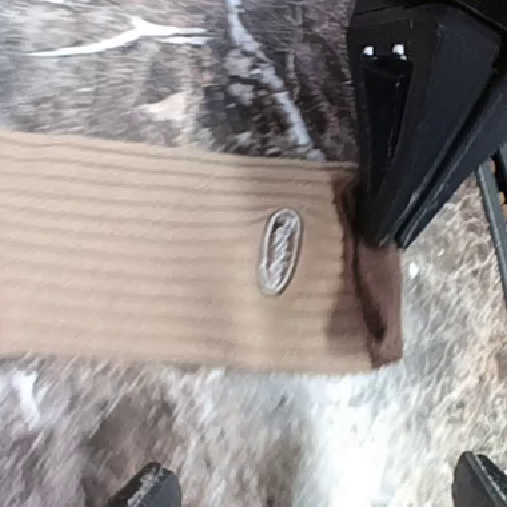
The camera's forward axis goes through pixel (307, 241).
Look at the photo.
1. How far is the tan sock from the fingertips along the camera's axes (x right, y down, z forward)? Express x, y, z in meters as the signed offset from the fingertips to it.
(-0.079, -0.053, 0.042)
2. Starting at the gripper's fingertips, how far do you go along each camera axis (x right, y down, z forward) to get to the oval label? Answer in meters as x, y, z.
(-0.010, -0.059, 0.065)
